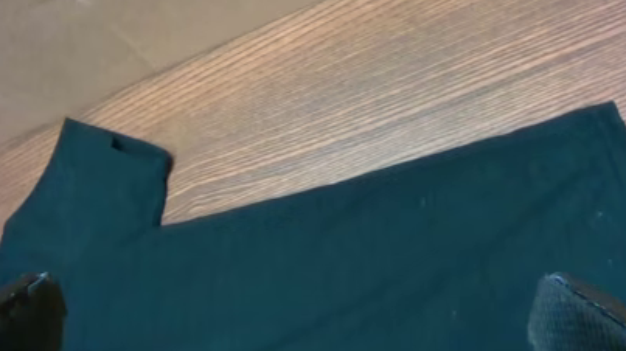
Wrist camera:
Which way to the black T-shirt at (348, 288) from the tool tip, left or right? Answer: right
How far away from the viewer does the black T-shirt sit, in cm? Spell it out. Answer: thirty-six centimetres
